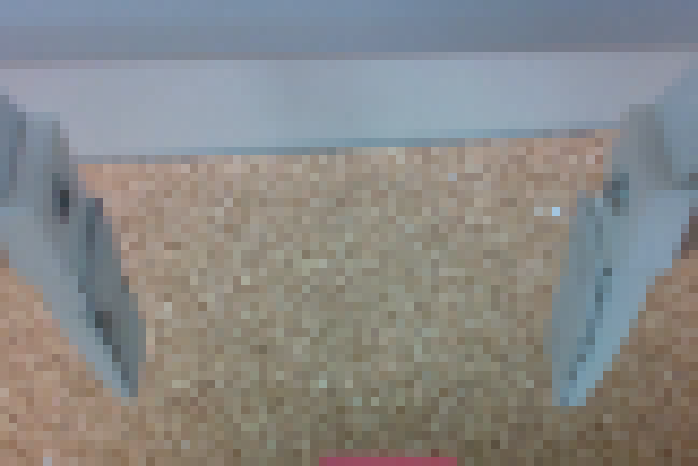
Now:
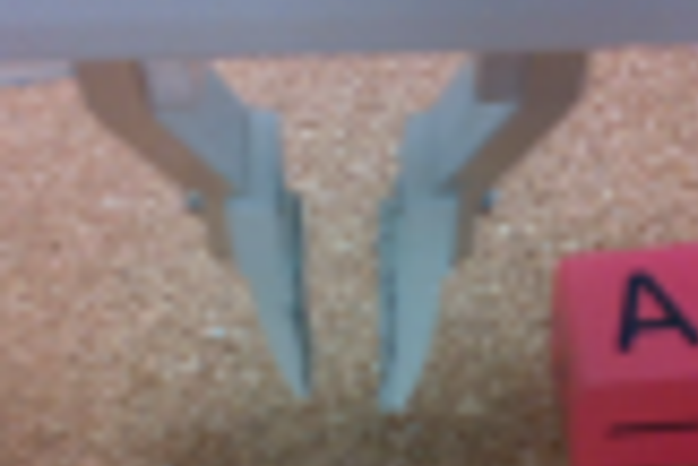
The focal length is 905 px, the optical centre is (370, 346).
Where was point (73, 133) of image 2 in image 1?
out of view
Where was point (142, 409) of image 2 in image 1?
out of view
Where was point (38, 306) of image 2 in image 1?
out of view
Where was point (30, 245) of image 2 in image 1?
out of view
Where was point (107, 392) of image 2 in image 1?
out of view
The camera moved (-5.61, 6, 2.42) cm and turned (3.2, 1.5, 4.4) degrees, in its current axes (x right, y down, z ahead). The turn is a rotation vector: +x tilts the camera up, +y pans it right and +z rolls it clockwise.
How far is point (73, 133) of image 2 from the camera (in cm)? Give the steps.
Match in image 1: out of view, so can't triangulate
Depth by eye ≈ 30.6 cm
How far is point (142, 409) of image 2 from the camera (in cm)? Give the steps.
Match in image 1: out of view, so can't triangulate
Depth by eye ≈ 22.9 cm
